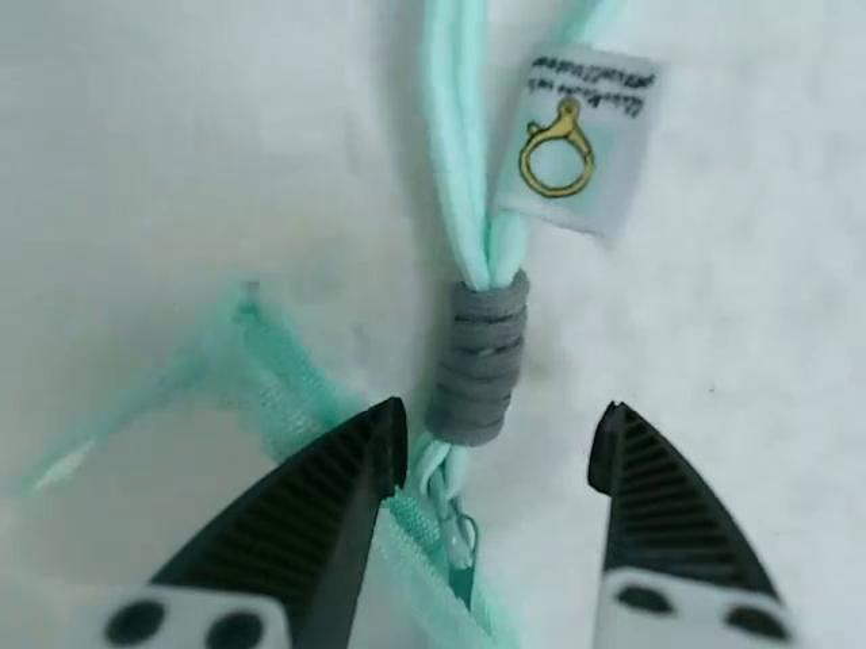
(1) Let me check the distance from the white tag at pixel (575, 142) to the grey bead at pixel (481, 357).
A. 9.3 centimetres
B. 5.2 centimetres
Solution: B. 5.2 centimetres
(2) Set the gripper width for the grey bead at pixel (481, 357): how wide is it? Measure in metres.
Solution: 0.018 metres.
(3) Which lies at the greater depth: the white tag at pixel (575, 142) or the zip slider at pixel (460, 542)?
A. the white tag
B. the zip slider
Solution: B. the zip slider
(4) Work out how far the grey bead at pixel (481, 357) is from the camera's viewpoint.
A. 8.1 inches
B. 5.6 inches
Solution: B. 5.6 inches
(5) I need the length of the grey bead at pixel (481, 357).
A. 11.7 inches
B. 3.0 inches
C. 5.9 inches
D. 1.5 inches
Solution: D. 1.5 inches
